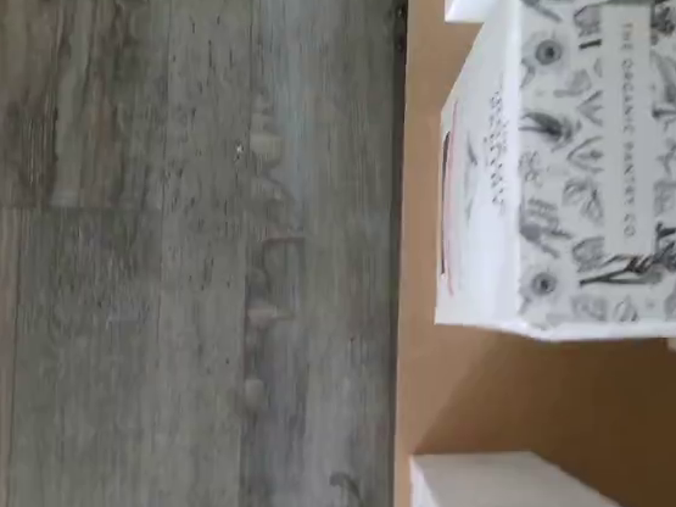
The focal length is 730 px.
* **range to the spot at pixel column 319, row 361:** 46.9 cm.
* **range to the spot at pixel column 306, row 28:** 48.8 cm.
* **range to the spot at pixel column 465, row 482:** 31.9 cm.
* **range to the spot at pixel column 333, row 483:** 46.2 cm.
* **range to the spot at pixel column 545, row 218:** 22.3 cm.
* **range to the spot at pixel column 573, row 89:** 22.6 cm.
